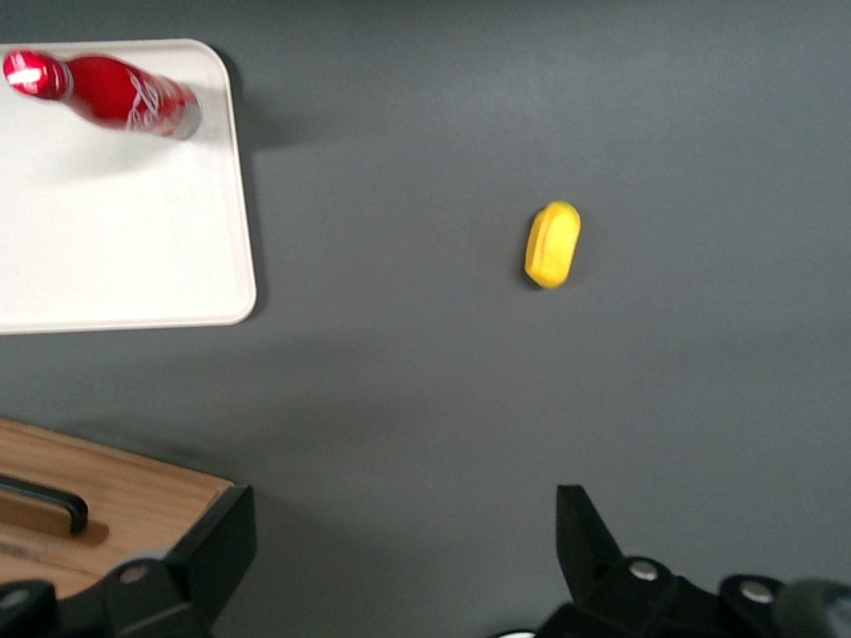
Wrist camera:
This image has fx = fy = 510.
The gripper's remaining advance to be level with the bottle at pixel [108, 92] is 224 mm.
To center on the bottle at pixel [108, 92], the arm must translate left.
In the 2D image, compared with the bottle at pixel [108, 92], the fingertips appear lower.
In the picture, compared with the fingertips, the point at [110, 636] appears lower.
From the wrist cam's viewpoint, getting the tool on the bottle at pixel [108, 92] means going up.
